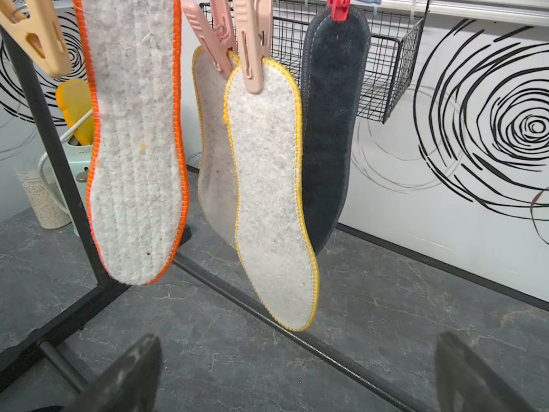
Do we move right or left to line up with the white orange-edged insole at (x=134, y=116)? Left.
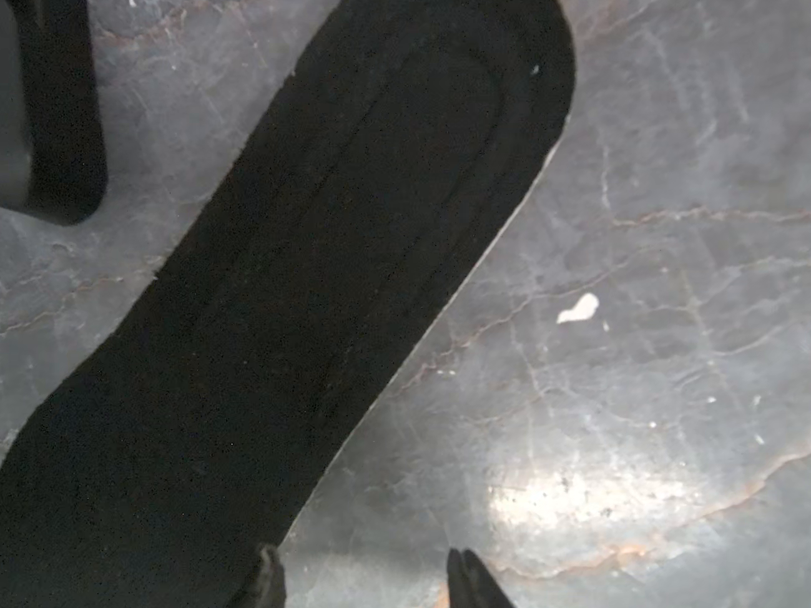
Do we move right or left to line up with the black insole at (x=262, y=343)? Left.
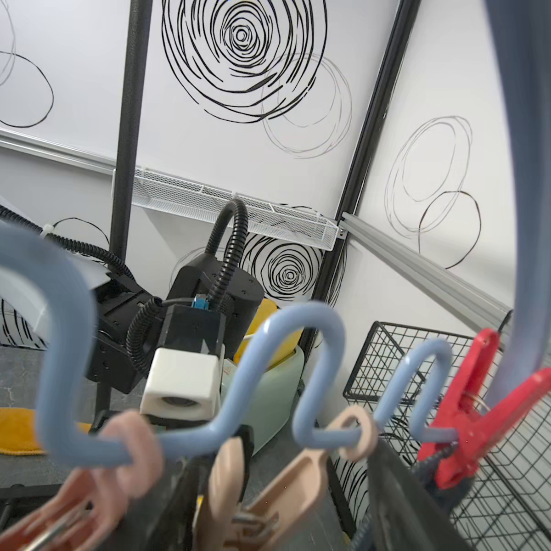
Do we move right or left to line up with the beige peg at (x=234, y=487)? Left.
